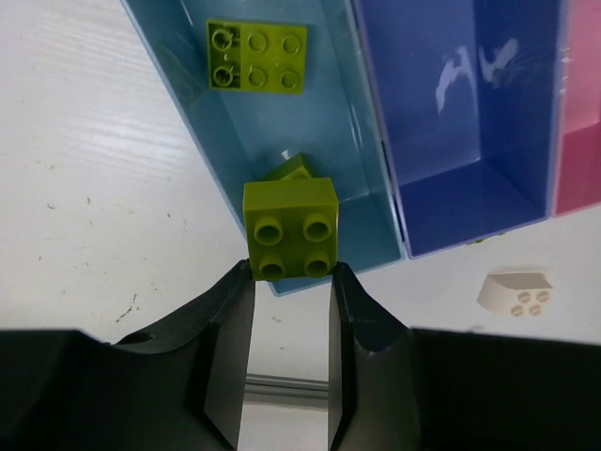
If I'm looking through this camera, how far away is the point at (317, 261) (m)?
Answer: 0.136 meters
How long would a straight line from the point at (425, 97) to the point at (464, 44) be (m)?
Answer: 0.033 meters
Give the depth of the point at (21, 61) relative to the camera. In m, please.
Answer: 0.193 meters
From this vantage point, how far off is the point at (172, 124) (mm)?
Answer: 218 millimeters
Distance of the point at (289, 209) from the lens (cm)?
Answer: 12.3 centimeters
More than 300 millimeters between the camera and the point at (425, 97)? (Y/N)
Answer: N
